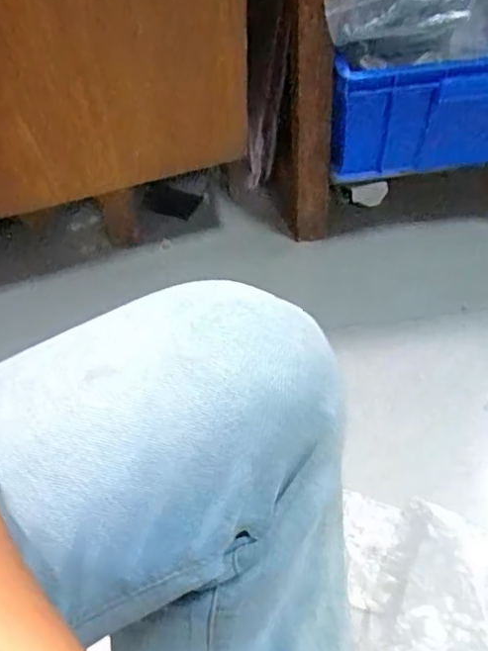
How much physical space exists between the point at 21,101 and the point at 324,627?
620 mm

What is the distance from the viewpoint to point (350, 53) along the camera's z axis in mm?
813

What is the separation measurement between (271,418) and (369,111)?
66.5 centimetres

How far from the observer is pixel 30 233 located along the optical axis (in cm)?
88.5

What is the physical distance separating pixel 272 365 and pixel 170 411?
0.144 ft

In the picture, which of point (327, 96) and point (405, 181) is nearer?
point (327, 96)

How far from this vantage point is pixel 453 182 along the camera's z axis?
1.029m

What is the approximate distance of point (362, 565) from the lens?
2.115ft

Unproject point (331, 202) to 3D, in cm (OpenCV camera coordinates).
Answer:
(13.5, -19.0, 103.0)

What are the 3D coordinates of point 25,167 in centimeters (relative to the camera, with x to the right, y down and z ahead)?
(-25.9, -18.5, 77.8)

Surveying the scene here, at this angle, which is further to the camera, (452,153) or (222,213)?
(222,213)

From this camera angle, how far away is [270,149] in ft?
3.200

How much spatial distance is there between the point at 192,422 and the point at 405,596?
45.5cm

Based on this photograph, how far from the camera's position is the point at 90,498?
0.249 meters

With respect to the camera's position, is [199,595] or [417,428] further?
[417,428]

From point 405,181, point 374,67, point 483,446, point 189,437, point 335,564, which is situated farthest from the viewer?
point 405,181

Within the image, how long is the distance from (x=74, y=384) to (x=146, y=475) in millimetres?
50

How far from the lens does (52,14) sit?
0.658m

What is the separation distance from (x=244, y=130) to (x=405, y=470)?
1.549 ft

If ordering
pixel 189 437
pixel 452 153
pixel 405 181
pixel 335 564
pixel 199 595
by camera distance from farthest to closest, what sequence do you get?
pixel 405 181
pixel 452 153
pixel 335 564
pixel 199 595
pixel 189 437

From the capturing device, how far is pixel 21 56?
68.5 centimetres

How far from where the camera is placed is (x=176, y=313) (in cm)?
27.3

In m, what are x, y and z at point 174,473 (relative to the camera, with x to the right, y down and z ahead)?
(-0.027, 0.058, 0.247)
